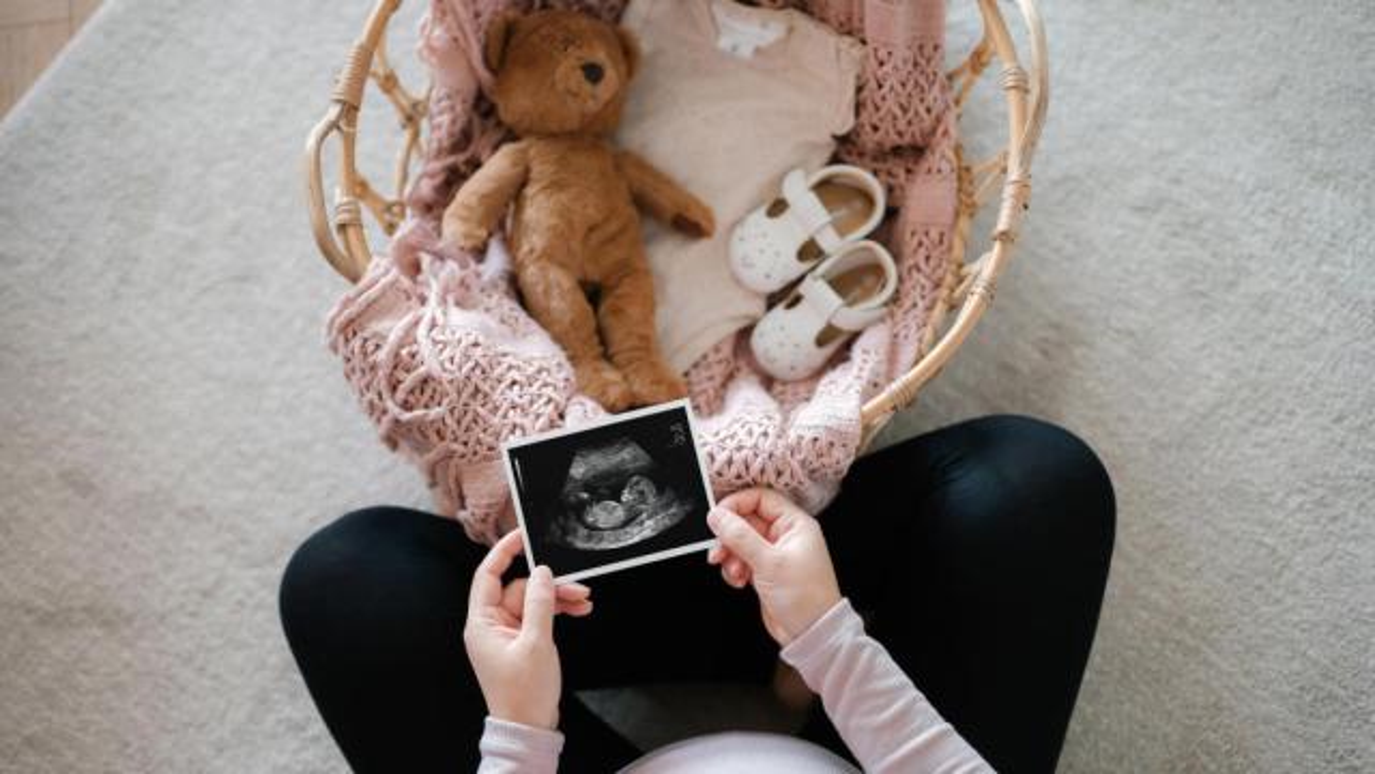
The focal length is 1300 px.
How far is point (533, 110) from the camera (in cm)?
82.8
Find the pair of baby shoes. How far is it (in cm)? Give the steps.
Pixel: (821, 265)
Endpoints: (789, 379), (838, 164)
Size in the image = √((838 − 789)² + (379 − 164)²) = 221 px
Real size ≈ 14.9 cm
Depth = focal length × real size / size in the image = 1300 × 14.9 / 221 = 87.6 cm
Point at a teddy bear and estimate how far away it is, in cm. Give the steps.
Pixel: (574, 201)
Endpoints: (536, 11), (621, 407)
Size in the image = √((621 − 536)² + (407 − 11)²) = 405 px
Real size ≈ 25.9 cm
Depth = focal length × real size / size in the image = 1300 × 25.9 / 405 = 83.1 cm
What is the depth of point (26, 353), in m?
1.010
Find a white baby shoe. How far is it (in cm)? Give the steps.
Pixel: (804, 224)
Endpoints: (733, 271), (877, 179)
Size in the image = √((877 − 733)² + (271 − 179)²) = 171 px
Real size ≈ 11.6 cm
Depth = focal length × real size / size in the image = 1300 × 11.6 / 171 = 88.2 cm
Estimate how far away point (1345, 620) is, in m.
0.916
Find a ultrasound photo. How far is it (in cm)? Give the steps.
Pixel: (611, 493)
Endpoints: (516, 512), (705, 469)
Size in the image = √((705 − 516)² + (512 − 469)²) = 194 px
Real size ≈ 10.7 cm
Depth = focal length × real size / size in the image = 1300 × 10.7 / 194 = 71.7 cm
